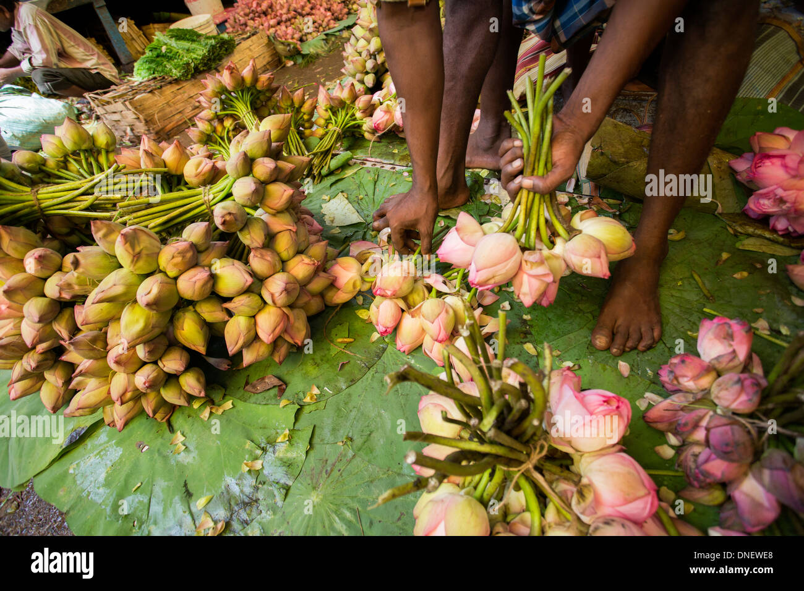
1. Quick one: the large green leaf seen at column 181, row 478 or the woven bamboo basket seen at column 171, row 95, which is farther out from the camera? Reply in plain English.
It would be the woven bamboo basket.
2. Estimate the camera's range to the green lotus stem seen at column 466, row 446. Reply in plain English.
Close to 15.0 inches.
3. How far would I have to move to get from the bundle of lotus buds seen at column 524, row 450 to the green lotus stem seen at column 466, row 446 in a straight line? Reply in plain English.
I'd say 2.1 inches.
